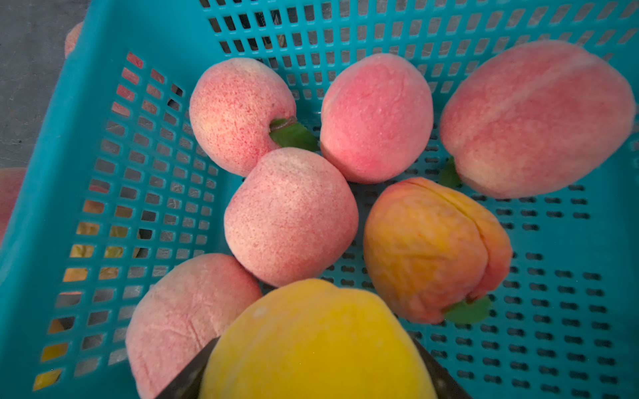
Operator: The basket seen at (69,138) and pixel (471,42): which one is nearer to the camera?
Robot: the basket seen at (69,138)
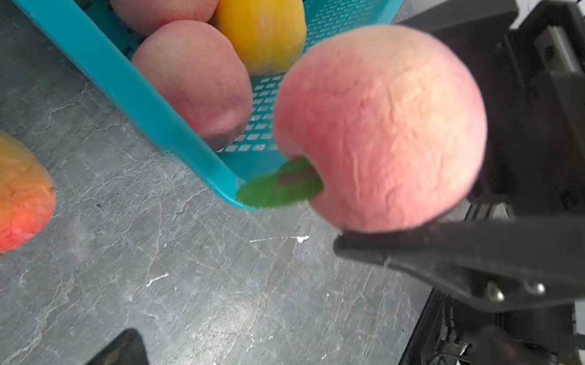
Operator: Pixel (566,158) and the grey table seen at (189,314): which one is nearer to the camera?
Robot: pixel (566,158)
